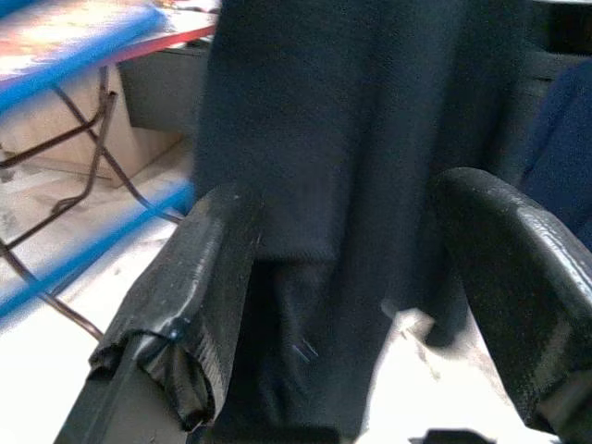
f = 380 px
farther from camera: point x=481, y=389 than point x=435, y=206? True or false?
True
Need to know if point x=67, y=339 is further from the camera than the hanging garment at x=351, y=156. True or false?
True
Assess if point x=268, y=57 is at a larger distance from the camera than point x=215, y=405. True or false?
True
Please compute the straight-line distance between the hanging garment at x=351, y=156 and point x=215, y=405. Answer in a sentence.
Going straight from the hanging garment at x=351, y=156 to point x=215, y=405 covers 0.071 m.
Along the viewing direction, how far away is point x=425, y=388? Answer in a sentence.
From the lens, point x=425, y=388 is about 0.842 m away.
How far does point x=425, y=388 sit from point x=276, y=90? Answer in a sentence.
The straight-line distance between point x=276, y=90 and point x=425, y=388 is 0.906 m.
